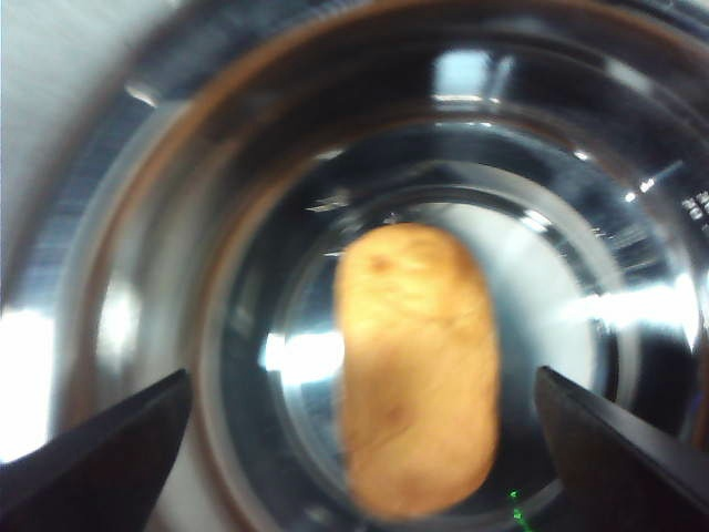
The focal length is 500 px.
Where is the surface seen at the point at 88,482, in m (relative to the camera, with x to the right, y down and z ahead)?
(-0.045, 0.035, 0.081)

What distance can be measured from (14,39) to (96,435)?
28.5cm

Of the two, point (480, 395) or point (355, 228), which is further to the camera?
point (355, 228)

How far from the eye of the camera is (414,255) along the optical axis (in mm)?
151

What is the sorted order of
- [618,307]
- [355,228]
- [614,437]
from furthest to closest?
[355,228], [618,307], [614,437]

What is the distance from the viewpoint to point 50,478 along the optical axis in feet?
0.25

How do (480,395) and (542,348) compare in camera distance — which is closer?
(480,395)

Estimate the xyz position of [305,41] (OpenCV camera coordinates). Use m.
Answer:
(-0.017, -0.064, 0.144)

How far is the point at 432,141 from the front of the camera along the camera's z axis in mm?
187

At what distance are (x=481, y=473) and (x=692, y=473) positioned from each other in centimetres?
7.4

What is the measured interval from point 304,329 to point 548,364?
10.0 centimetres

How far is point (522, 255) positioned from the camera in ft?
0.67

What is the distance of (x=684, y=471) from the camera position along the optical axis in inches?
3.05

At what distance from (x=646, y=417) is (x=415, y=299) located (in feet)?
0.32

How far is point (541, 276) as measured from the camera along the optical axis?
0.20 m

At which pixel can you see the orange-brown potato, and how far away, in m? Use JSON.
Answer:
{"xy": [414, 365], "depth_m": 0.139}

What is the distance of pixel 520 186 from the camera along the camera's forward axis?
19.2 centimetres

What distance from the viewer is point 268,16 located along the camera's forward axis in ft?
0.45
